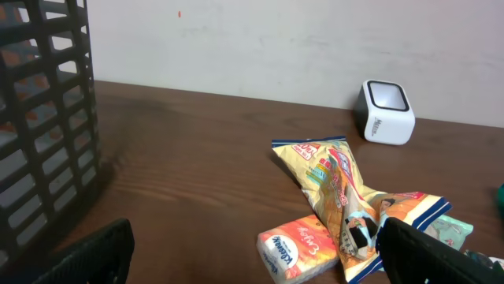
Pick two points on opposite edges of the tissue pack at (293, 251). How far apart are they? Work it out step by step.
Real size ~ 7.1 cm
Endpoints: (265, 266), (328, 234)
Apparent size = sqrt((328 - 265)**2 + (266 - 234)**2) = 71 px
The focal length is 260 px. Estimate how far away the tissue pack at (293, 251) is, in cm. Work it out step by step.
Depth = focal length * real size / apparent size = 260 * 7.1 / 71 = 26.0 cm
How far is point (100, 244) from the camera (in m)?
0.072
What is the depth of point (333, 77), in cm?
57.5
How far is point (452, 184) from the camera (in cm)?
40.1
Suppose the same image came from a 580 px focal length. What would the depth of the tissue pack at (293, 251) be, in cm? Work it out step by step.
Depth = focal length * real size / apparent size = 580 * 7.1 / 71 = 58.0 cm
